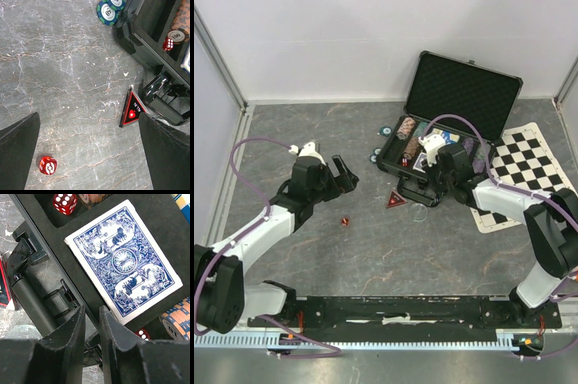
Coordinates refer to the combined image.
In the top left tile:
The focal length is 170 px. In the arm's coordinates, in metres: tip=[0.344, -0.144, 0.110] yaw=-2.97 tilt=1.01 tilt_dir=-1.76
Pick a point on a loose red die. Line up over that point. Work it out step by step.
Loose red die: at (48, 165)
Going straight down, the gripper lands at: (54, 111)
Error right in the image ≈ -0.013 m
Error up in the image ≈ -0.068 m
Image right, in the arm's axes = (cos(yaw), sin(yaw)) = (cos(-2.97), sin(-2.97)) = (-0.985, -0.171)
Image up, in the arm's axes = (-sin(yaw), cos(yaw)) = (0.171, -0.985)
Move = error right × image right + error up × image up = -0.013 × (-0.985, -0.171) + (-0.068) × (0.171, -0.985) = (0.001, 0.069) m
Goal = tip + move = (0.344, -0.144) + (0.001, 0.069) = (0.345, -0.075) m
Length of the move = √(0.001² + 0.069²) = 0.069 m
Lined up to begin with (within 0.02 m)? 0.069 ≥ 0.02, so no
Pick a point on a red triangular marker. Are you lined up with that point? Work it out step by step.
Red triangular marker: at (132, 109)
Going straight down, the gripper lands at: (54, 111)
Error right in the image ≈ 0.136 m
Error up in the image ≈ -0.001 m
Image right, in the arm's axes = (cos(yaw), sin(yaw)) = (cos(-2.97), sin(-2.97)) = (-0.985, -0.171)
Image up, in the arm's axes = (-sin(yaw), cos(yaw)) = (0.171, -0.985)
Move = error right × image right + error up × image up = 0.136 × (-0.985, -0.171) + (-0.001) × (0.171, -0.985) = (-0.134, -0.022) m
Goal = tip + move = (0.344, -0.144) + (-0.134, -0.022) = (0.210, -0.166) m
Length of the move = √((-0.134)² + (-0.022)²) = 0.136 m
Lined up (within 0.02 m)? 0.136 ≥ 0.02, so no
